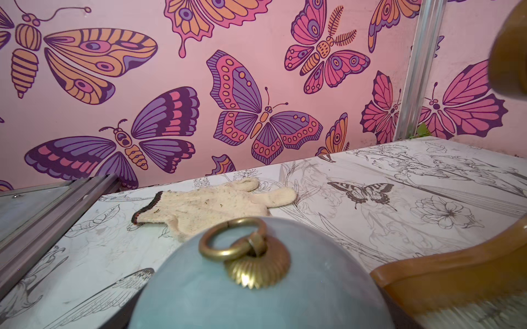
Tell me the sideways offset of the cream glove relative to the end effector. In centimetres, please. Left 6.2 cm.
What depth does the camera see the cream glove at? In centimetres, please. Roughly 24.8 cm.
